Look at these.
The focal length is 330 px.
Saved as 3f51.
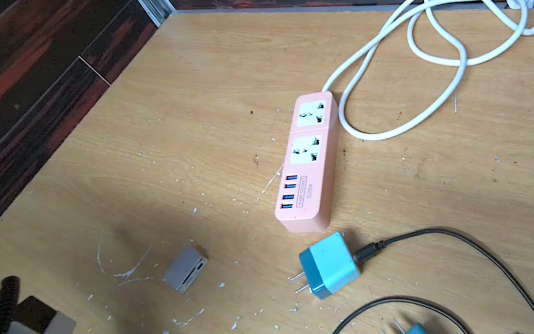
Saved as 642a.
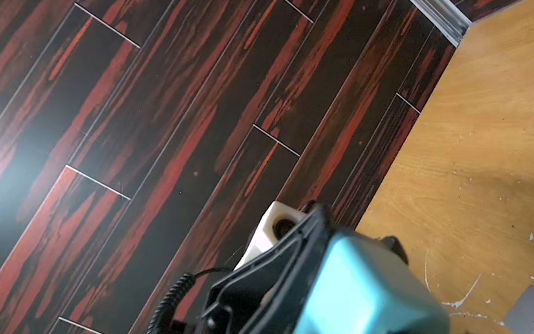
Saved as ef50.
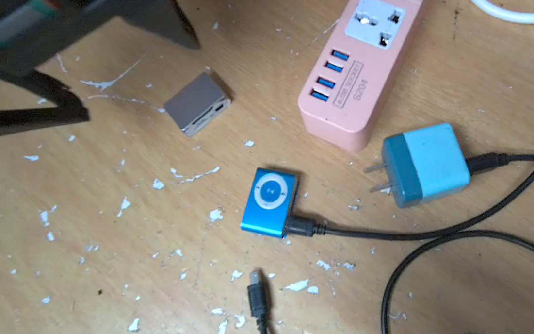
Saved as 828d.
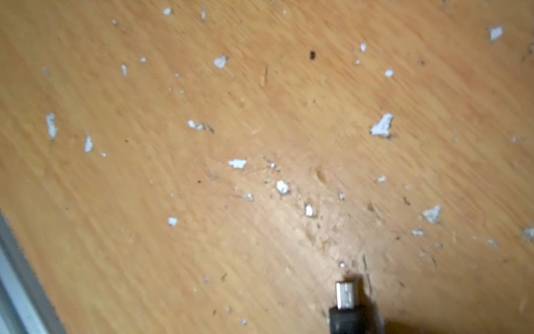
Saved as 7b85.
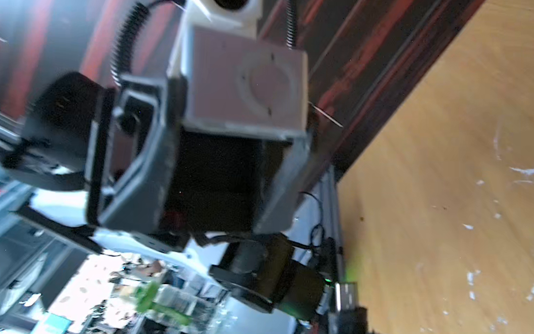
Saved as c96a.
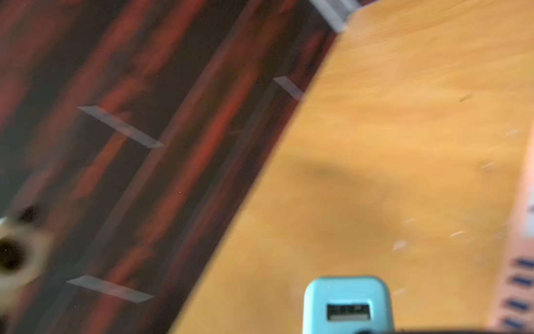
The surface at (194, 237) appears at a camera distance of 66.2cm.
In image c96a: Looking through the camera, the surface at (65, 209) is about 58.1cm away.
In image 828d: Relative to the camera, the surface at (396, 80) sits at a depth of 9.3cm.
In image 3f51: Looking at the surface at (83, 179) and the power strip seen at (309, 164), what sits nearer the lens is the power strip seen at (309, 164).
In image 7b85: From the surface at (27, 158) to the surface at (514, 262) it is 33.6cm.
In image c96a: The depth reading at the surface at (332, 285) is 8.6cm.
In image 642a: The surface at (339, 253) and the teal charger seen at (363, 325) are 2.0cm apart.
